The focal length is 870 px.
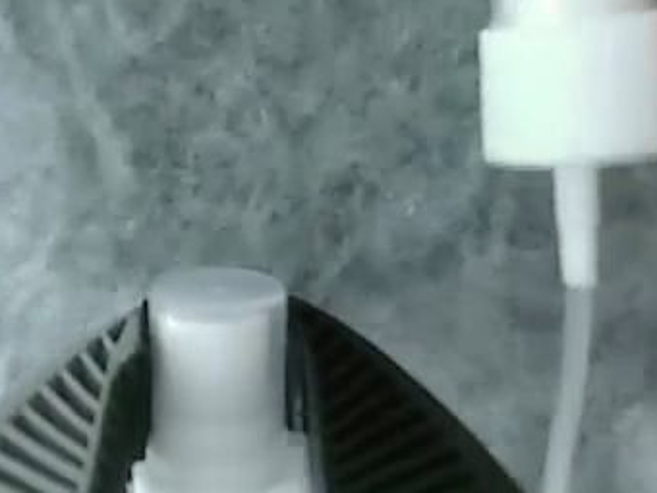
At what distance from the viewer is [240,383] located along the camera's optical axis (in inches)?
4.73

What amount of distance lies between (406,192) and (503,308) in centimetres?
2.3

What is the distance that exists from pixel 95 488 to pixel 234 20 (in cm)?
6.8

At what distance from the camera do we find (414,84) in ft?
0.42

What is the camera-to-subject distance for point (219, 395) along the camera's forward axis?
119mm

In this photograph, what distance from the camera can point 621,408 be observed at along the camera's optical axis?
139 millimetres

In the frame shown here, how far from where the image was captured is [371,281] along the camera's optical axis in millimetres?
134

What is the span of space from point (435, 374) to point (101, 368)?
0.171 feet

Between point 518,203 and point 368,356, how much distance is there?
35 millimetres

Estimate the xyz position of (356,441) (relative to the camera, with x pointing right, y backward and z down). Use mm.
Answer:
(3, -102, 23)

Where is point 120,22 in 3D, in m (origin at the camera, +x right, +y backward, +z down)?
(-0.030, -0.125, -0.033)

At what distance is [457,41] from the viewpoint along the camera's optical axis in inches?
5.02

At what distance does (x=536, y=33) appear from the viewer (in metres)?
0.11

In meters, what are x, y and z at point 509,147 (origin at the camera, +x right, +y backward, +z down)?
(0.024, -0.116, -0.013)

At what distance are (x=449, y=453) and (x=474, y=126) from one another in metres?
0.05

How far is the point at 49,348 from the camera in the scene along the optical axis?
13.4cm

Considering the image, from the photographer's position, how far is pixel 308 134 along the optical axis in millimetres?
130

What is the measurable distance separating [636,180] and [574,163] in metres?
0.02
